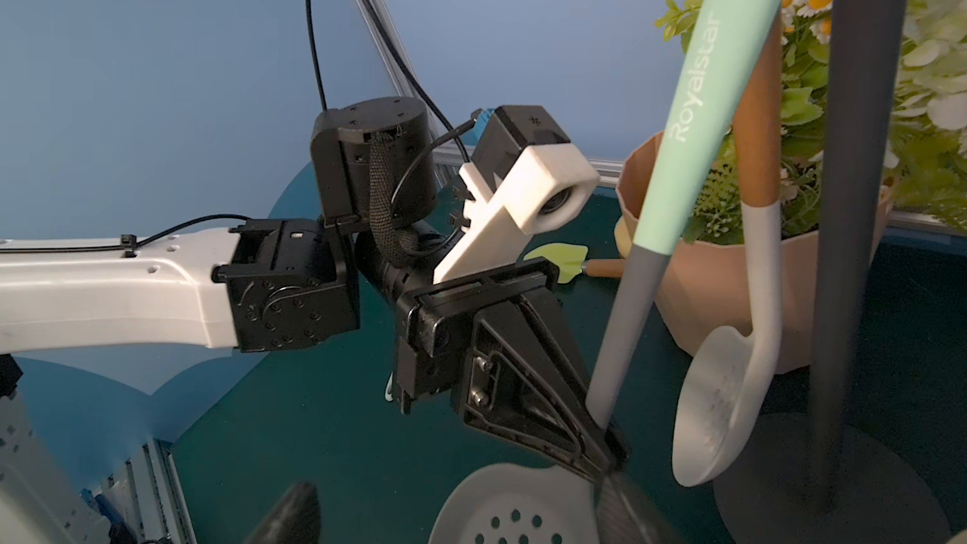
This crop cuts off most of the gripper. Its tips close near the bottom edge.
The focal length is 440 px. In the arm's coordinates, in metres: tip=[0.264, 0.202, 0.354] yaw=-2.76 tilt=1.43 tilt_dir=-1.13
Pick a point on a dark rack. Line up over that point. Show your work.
Dark rack: at (851, 163)
Going straight down, the gripper lands: below the picture
Offset right in the picture ≈ 0.162 m
Offset up in the picture ≈ 0.121 m
Picture right, in the arm's axes = (cos(yaw), sin(yaw)) = (cos(-2.76), sin(-2.76)) = (-0.928, -0.372)
Picture up, in the arm's axes = (-sin(yaw), cos(yaw)) = (0.372, -0.928)
Move = offset right · picture right + offset up · picture up = 0.162 · (-0.928, -0.372) + 0.121 · (0.372, -0.928) = (-0.105, -0.173) m
Goal = tip + move = (0.264, 0.202) + (-0.105, -0.173) = (0.159, 0.029) m
Length of the move = √((-0.105)² + (-0.173)²) = 0.202 m
Lined up already (within 0.02 m)? 0.202 ≥ 0.02, so no
